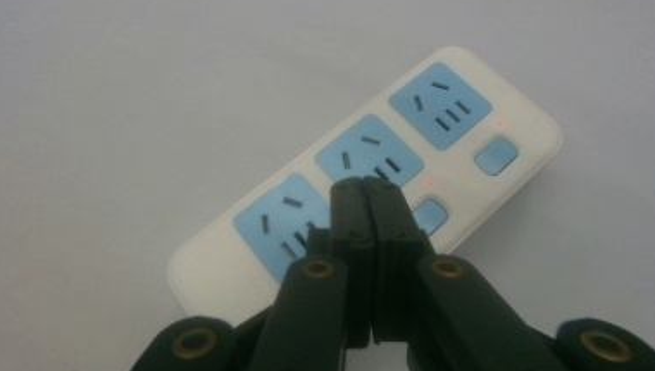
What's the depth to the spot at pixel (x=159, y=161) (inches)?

7.6 in.

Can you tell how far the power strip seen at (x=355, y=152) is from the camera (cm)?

Around 15.8 cm.

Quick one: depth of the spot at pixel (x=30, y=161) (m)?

Close to 0.197 m.

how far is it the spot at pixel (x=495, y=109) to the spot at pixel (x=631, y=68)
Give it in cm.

10.4 cm or so.

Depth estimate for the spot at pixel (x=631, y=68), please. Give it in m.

0.201 m, roughly.

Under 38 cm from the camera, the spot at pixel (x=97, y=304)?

Yep

